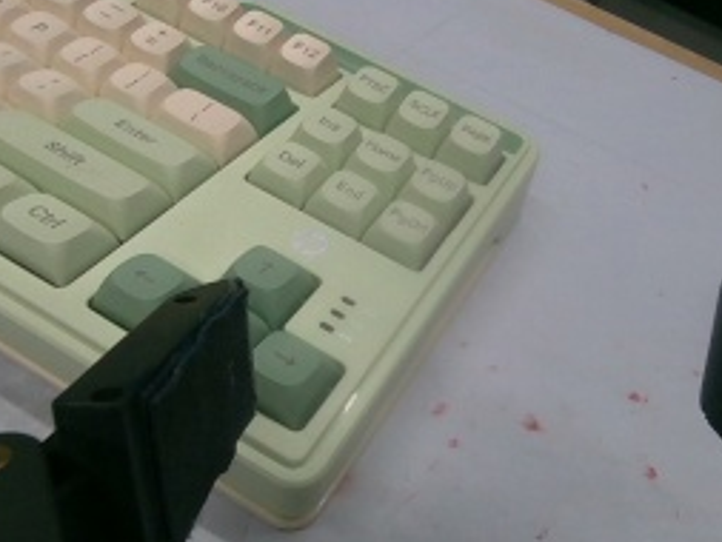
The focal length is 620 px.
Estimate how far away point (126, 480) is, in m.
0.06
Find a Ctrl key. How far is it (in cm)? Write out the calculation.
Location: (47, 235)
Edges: (3, 210), (91, 263)
Span in the image = √((91 − 3)² + (263 − 210)²) = 103 px
Real span ≈ 2.3 cm
Distance from the camera = focal length × real span ÷ span in the image = 620 × 2.3 ÷ 103 = 13.8 cm
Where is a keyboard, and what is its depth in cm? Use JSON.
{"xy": [112, 141], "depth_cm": 16.6}
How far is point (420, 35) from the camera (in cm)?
32.8
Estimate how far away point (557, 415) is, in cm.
18.4
